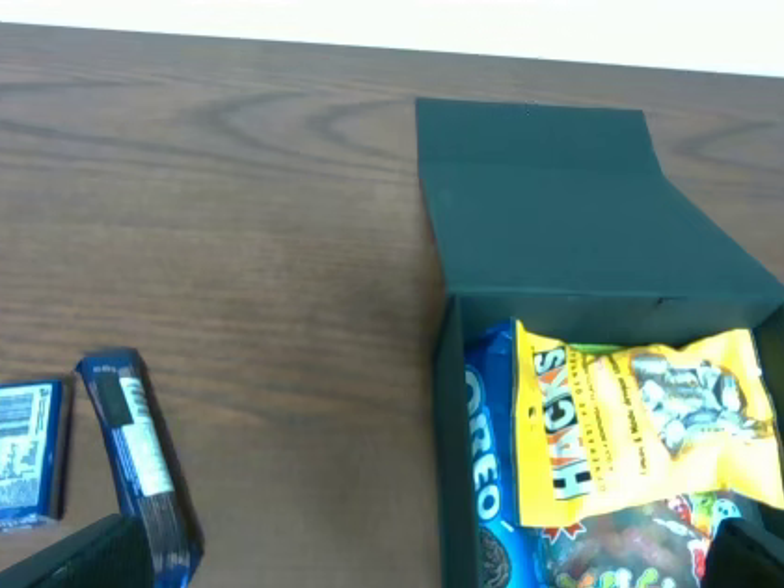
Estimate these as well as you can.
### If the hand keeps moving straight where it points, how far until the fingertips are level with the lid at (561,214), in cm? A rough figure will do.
34

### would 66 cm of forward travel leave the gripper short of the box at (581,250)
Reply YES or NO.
NO

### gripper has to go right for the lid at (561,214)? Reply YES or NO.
YES

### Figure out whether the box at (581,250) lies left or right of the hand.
right

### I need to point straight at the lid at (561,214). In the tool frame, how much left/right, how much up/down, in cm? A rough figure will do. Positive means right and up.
9, -4

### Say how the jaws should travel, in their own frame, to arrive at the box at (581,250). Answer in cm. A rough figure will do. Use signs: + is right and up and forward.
10, -4, 29

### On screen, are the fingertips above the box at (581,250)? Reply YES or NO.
NO

